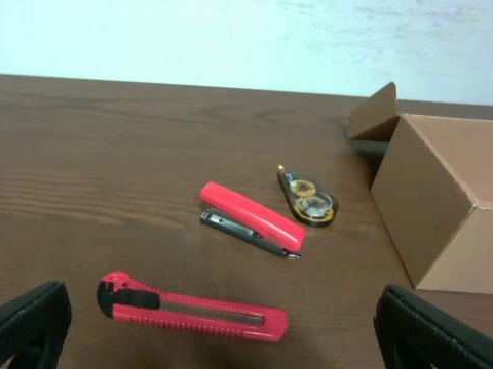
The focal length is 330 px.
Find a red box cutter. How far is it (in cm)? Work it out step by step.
Pixel: (133, 302)
Opposite edges: (98, 290), (282, 335)
Size in pixels = √((282 − 98)² + (335 − 290)²) = 189 px
Real size ≈ 14.1 cm
Depth = focal length × real size / size in pixels = 330 × 14.1 / 189 = 24.6 cm
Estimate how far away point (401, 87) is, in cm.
58.6
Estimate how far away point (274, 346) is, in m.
0.239
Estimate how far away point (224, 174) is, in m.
0.397
